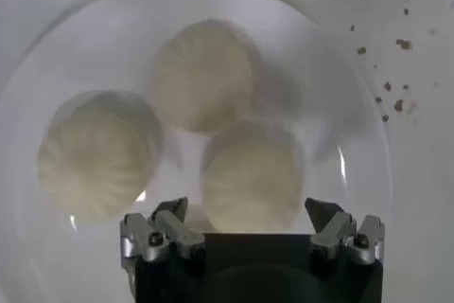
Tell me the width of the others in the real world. 78 millimetres
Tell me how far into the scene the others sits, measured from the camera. 222 millimetres
